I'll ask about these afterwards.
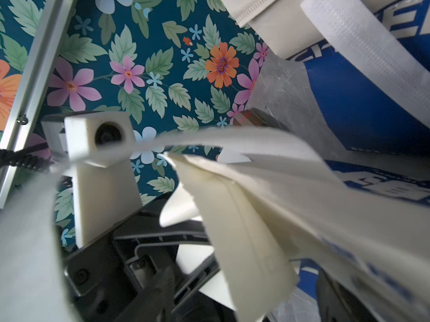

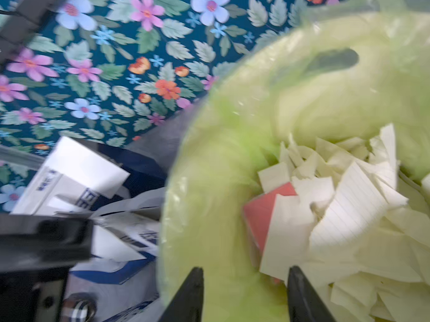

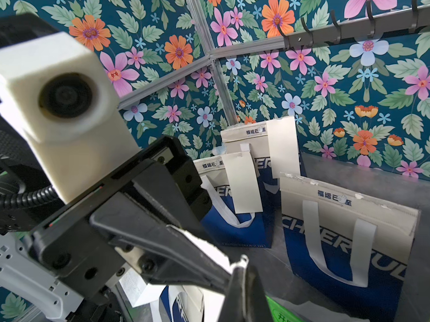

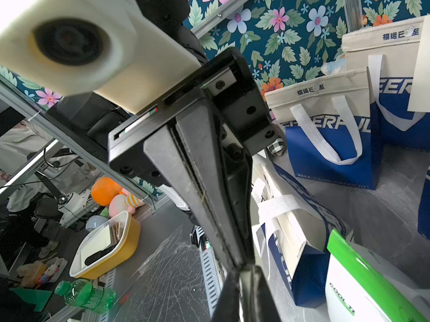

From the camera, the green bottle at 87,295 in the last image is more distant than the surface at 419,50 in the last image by 35.0 centimetres.
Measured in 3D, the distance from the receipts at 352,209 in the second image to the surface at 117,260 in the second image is 42.8 centimetres.
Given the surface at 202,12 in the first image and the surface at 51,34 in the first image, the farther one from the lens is the surface at 202,12 in the first image.
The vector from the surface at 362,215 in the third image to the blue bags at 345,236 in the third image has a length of 4.8 centimetres.
